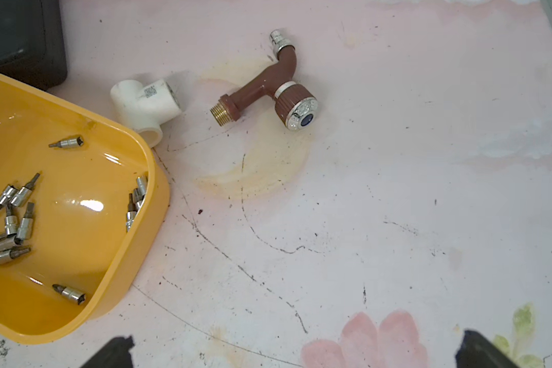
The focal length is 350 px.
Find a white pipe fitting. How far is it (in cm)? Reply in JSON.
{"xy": [146, 105], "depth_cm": 33.3}
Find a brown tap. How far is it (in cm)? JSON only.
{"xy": [297, 105], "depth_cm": 32.1}
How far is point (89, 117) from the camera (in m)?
0.297
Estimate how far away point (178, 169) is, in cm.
34.8
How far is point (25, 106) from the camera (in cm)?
35.7
